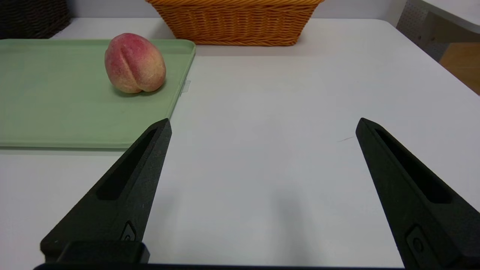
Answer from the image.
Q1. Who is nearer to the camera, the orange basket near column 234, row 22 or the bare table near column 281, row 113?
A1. bare table

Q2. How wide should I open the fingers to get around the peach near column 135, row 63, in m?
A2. 0.070

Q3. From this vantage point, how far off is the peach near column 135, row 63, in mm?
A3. 287

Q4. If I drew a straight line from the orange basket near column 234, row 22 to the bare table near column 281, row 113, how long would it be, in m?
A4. 0.206

